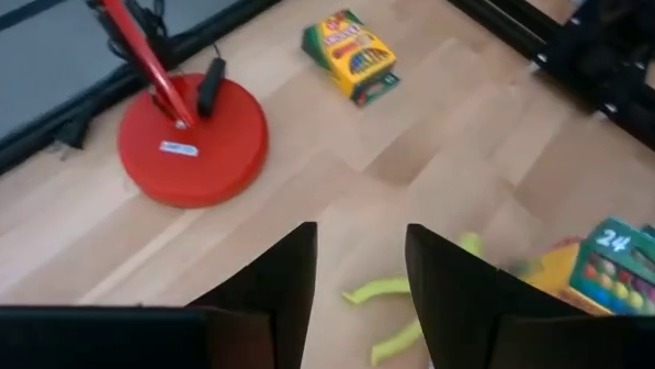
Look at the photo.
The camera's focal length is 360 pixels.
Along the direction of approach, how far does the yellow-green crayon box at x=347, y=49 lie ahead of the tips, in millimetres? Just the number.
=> 352
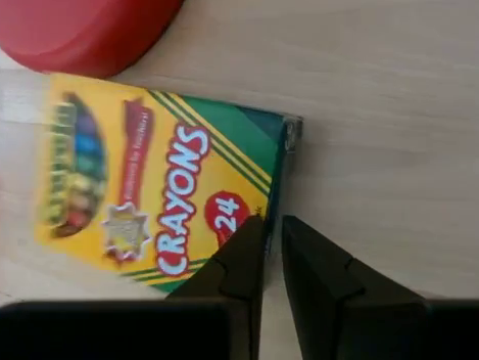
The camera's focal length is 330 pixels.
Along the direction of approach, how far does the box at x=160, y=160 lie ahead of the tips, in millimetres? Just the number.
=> 9
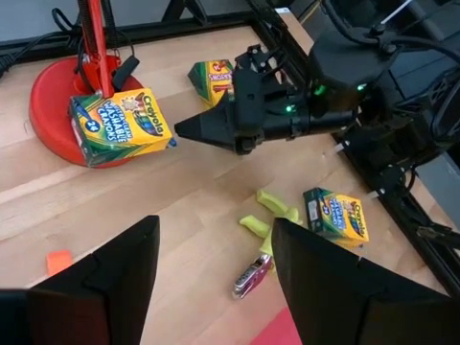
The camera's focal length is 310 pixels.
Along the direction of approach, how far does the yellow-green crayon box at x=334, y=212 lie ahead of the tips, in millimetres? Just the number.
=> 337
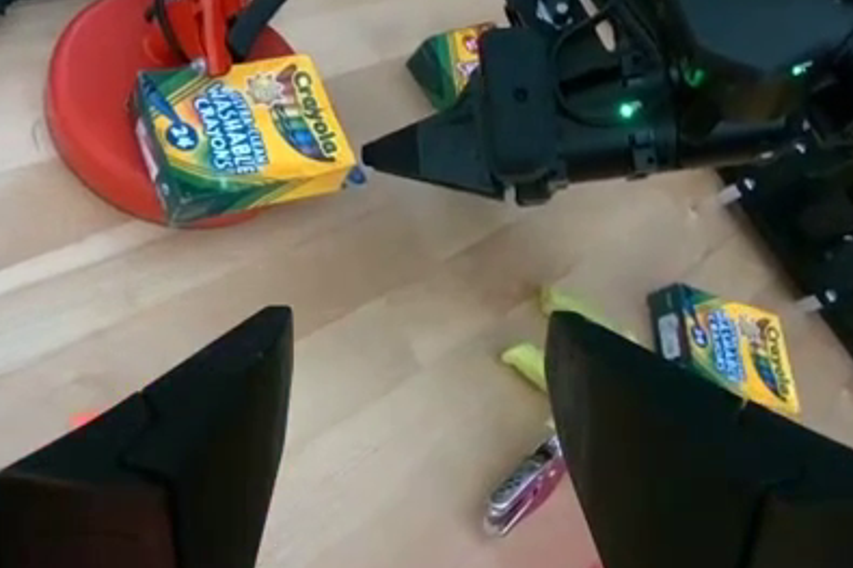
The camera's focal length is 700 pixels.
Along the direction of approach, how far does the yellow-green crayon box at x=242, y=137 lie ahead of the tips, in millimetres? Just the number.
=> 250
